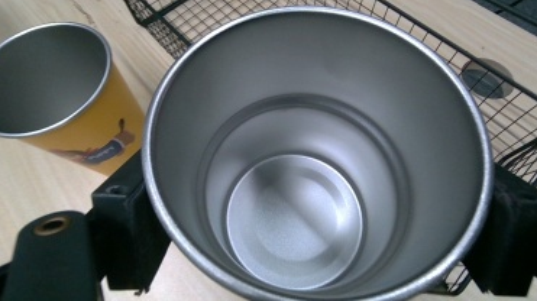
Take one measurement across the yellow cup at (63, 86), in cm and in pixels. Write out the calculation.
Actual size ≈ 8.3 cm
Endpoints: (42, 148), (85, 27)
Size in pixels = sqrt((85 - 42)^2 + (148 - 27)^2) = 128 px
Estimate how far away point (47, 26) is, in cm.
20.8
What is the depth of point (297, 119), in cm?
10.7
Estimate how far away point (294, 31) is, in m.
0.079
